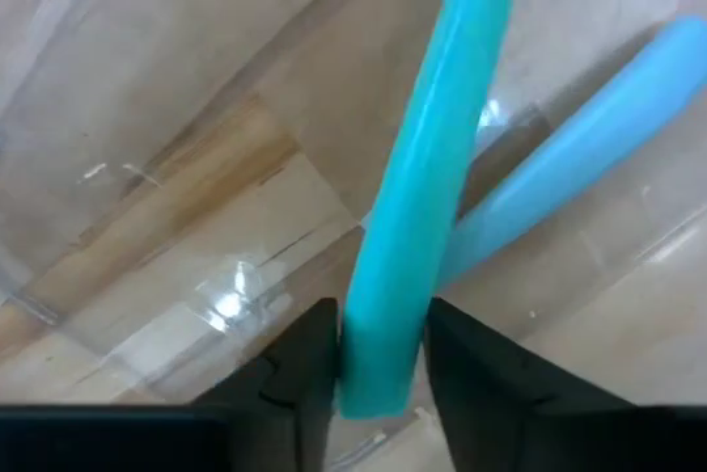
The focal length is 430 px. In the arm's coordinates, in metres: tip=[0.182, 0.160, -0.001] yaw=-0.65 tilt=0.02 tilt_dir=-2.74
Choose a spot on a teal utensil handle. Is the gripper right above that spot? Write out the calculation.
Teal utensil handle: at (426, 172)
Spot straight below the gripper: (383, 314)
Offset right in the image ≈ 0.007 m
Offset up in the image ≈ 0.039 m
Image right, in the arm's axes = (cos(yaw), sin(yaw)) = (cos(-0.65), sin(-0.65)) = (0.796, -0.605)
Image up, in the arm's axes = (-sin(yaw), cos(yaw)) = (0.605, 0.796)
Move = offset right · image right + offset up · image up = 0.007 · (0.796, -0.605) + 0.039 · (0.605, 0.796) = (0.029, 0.027) m
New position = tip + move = (0.182, 0.160) + (0.029, 0.027) = (0.211, 0.187) m
Distance to move = √(0.029² + 0.027²) = 0.040 m
Lined up (within 0.02 m)? 0.040 ≥ 0.02, so no
